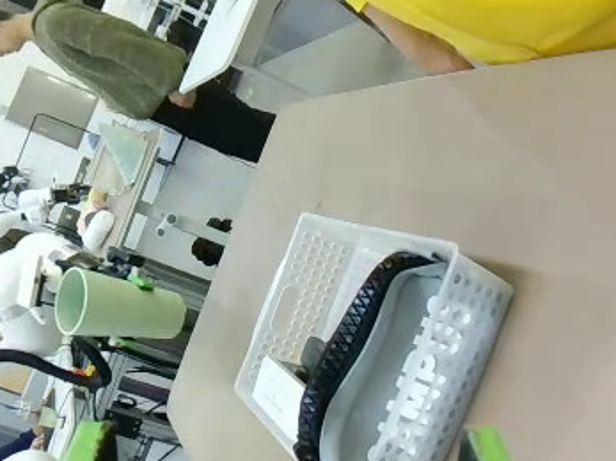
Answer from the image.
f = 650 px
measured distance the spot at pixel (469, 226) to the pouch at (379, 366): 137 mm
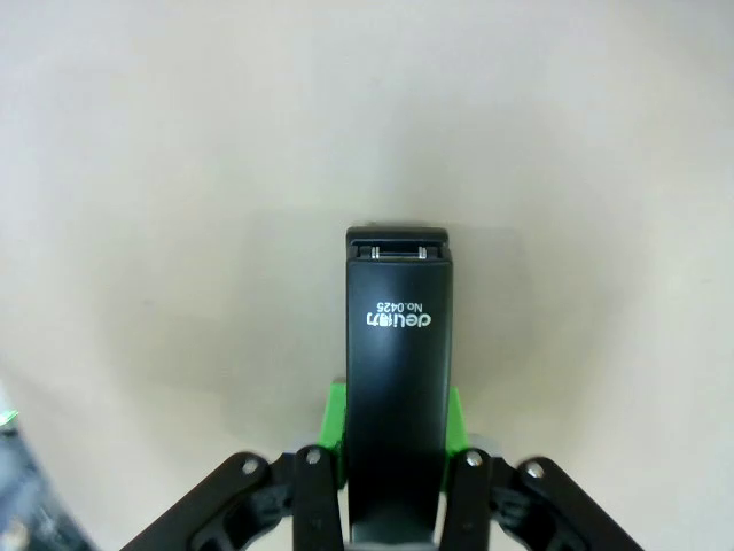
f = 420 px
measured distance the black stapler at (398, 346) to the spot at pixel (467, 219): 53 mm
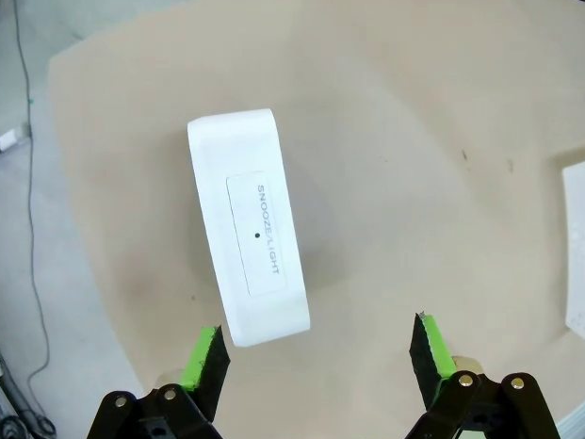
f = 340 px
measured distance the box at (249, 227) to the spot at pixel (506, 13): 328 mm
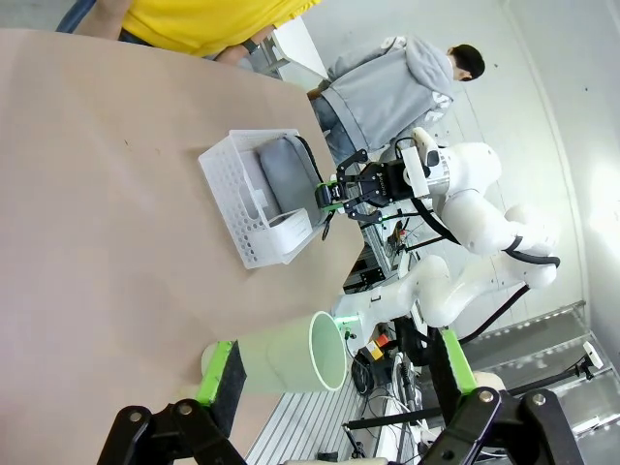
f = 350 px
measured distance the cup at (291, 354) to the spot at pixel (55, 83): 401 mm
